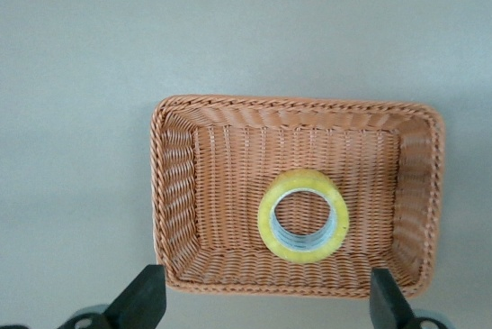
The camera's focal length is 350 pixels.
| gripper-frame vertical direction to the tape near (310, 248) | down |
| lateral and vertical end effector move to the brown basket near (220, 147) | 8.3 centimeters to the left, 4.6 centimeters up |
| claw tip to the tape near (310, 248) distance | 28.3 centimeters |
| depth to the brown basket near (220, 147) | 46.5 centimeters |
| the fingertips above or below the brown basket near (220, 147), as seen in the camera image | below |
